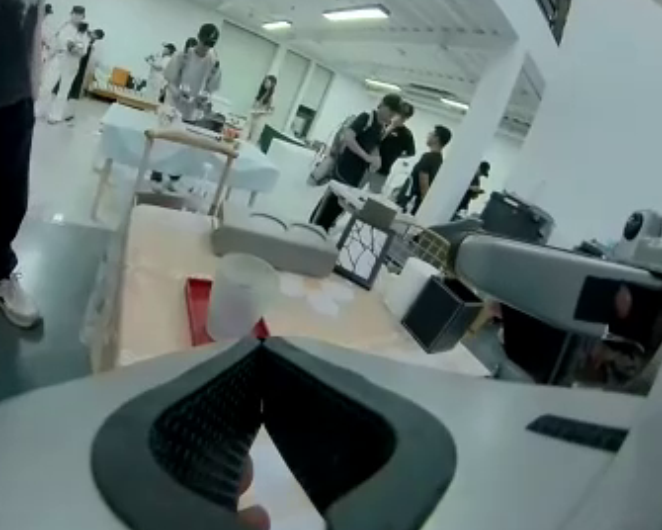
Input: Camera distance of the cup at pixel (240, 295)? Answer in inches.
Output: It's roughly 12.6 in from the lens.
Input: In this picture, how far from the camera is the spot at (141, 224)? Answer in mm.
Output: Maybe 461 mm.
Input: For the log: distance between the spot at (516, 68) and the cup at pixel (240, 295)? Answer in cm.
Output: Close to 321.0 cm.
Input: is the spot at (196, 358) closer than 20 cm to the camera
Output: Yes.
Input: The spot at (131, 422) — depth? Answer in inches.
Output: Maybe 2.2 in.
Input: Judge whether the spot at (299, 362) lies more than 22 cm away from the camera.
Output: No.
